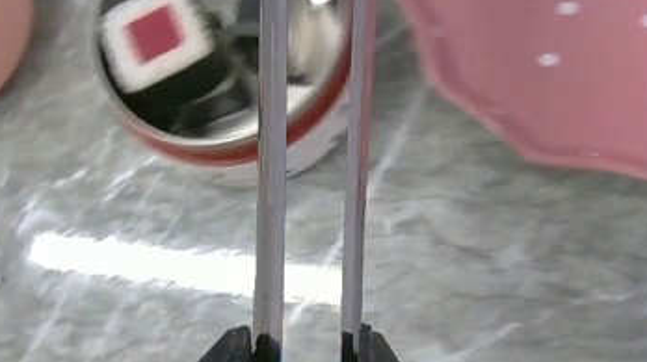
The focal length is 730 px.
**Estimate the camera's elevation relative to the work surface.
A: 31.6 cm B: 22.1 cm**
A

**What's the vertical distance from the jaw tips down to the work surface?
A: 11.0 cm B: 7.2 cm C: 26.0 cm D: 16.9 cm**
D

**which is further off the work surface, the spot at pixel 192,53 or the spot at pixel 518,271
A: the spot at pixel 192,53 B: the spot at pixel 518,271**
A

